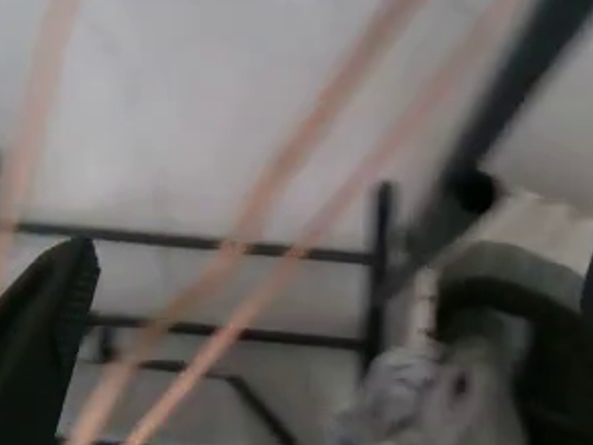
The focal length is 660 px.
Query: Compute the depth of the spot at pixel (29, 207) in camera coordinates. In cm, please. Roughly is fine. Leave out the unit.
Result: 113
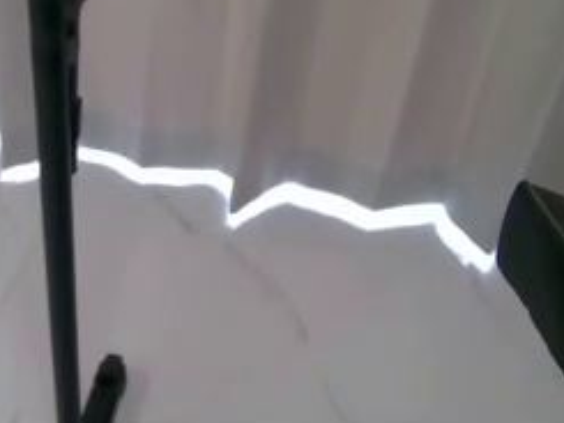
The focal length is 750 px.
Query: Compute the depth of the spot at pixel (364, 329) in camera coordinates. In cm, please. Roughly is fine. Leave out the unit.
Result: 111
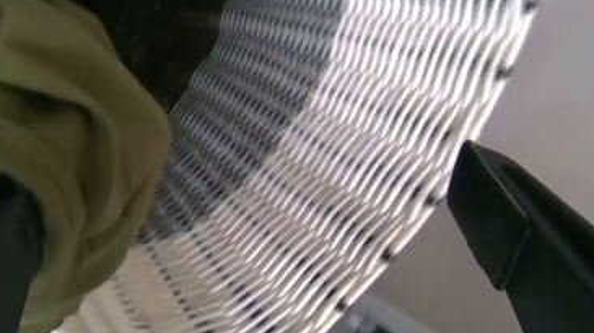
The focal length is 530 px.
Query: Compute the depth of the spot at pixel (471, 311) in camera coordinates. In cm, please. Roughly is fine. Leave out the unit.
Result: 80
